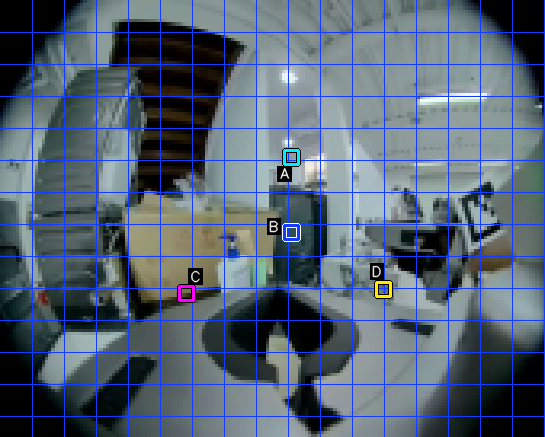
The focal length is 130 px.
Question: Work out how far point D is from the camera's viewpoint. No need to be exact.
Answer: 49 cm

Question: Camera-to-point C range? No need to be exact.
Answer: 34 cm

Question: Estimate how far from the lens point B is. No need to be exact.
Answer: 107 cm

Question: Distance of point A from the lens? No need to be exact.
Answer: 604 cm

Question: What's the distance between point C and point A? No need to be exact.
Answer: 672 cm

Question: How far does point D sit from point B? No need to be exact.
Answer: 76 cm

